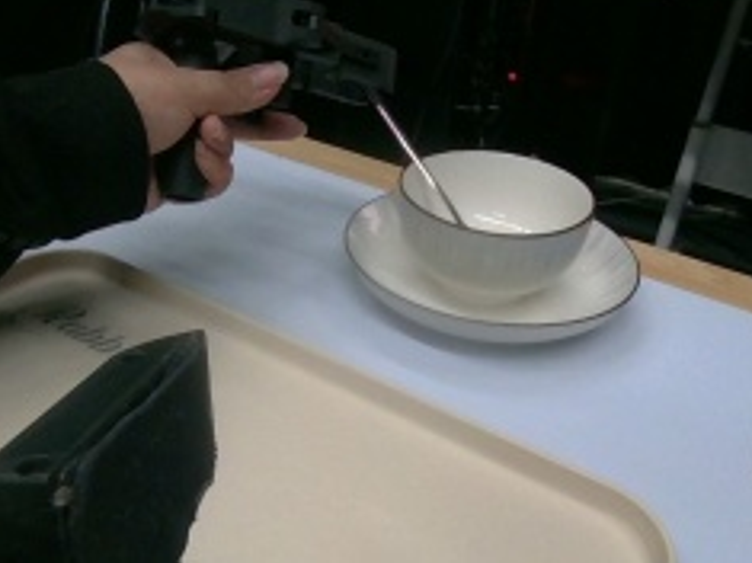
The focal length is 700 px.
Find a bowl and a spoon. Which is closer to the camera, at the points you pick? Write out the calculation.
Bowl: at (500, 257), depth ≈ 36.3 cm
Spoon: at (376, 97), depth ≈ 41.1 cm
Compare the depths: 36.3 < 41.1
Closer to the camera: bowl
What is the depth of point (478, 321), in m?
0.37
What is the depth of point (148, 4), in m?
0.34
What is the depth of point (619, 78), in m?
1.91
